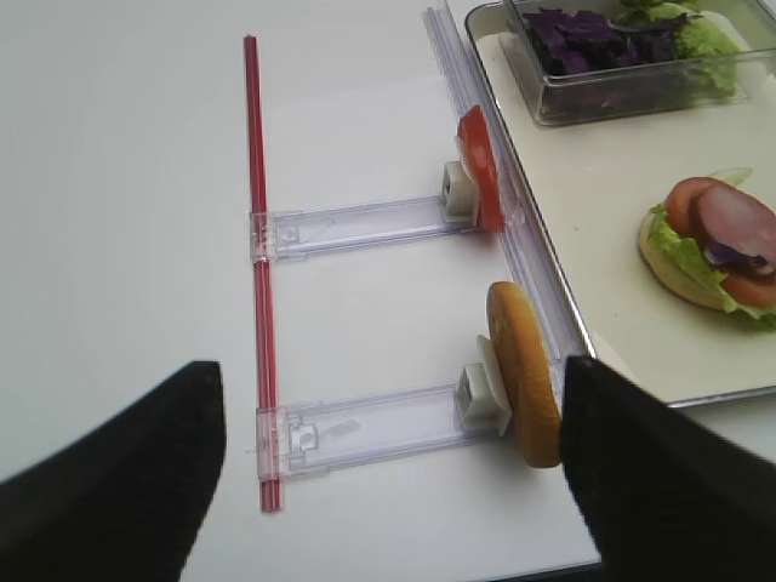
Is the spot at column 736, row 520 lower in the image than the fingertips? yes
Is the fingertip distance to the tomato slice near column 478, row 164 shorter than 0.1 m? no
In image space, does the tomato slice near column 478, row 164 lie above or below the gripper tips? above
